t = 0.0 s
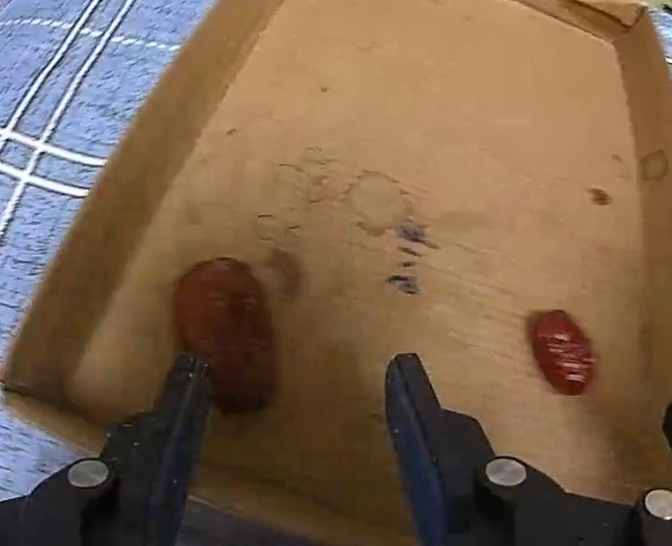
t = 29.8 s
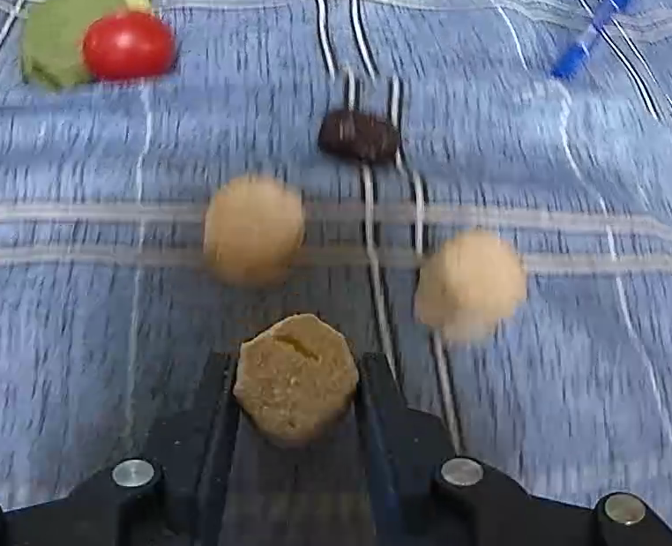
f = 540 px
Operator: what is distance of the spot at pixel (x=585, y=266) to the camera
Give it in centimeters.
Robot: 17.0 centimetres
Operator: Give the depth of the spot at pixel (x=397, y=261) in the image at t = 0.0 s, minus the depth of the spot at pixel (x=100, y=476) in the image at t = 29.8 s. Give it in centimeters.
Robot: 10.8 centimetres
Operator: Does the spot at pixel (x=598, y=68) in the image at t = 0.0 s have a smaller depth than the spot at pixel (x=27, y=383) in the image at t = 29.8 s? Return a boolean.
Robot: False
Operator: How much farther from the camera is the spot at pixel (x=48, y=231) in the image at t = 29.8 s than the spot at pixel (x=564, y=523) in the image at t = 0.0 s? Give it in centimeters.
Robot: 8.0 centimetres
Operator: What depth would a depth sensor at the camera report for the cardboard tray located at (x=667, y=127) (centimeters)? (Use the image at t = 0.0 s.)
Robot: 21.9 centimetres
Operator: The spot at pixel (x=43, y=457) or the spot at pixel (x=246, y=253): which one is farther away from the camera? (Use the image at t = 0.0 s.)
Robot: The spot at pixel (x=246, y=253)
